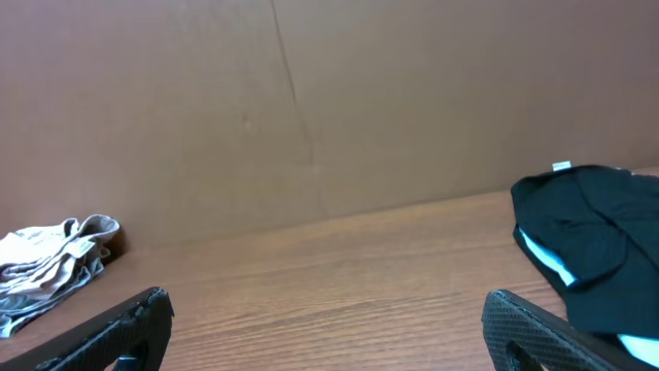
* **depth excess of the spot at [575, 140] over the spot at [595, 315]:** 26.4 cm
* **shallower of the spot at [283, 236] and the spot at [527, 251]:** the spot at [527, 251]
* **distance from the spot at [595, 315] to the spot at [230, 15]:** 59.9 cm
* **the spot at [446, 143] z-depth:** 58.0 cm
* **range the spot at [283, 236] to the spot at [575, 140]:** 53.7 cm
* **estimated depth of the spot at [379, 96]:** 55.8 cm
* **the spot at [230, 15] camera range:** 53.0 cm
